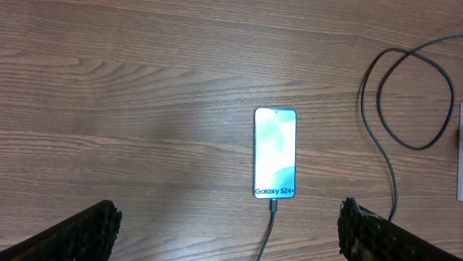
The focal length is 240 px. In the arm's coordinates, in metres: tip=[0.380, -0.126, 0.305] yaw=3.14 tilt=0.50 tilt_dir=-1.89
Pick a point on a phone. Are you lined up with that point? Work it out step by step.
Phone: pixel (273, 119)
Where the gripper would land: (200, 153)
Offset right in the image ≈ 0.127 m
Offset up in the image ≈ 0.058 m
Image right, in the arm's axes = (cos(yaw), sin(yaw)) = (cos(3.14), sin(3.14)) = (-1.000, 0.002)
Image up, in the arm's axes = (-sin(yaw), cos(yaw)) = (-0.002, -1.000)
Move = offset right × image right + offset up × image up = 0.127 × (-1.000, 0.002) + 0.058 × (-0.002, -1.000) = (-0.127, -0.058) m
Goal = tip + move = (0.380, -0.126) + (-0.127, -0.058) = (0.253, -0.184) m
Distance to move = √((-0.127)² + (-0.058)²) = 0.140 m
Lined up (within 0.02 m)? 0.140 ≥ 0.02, so no
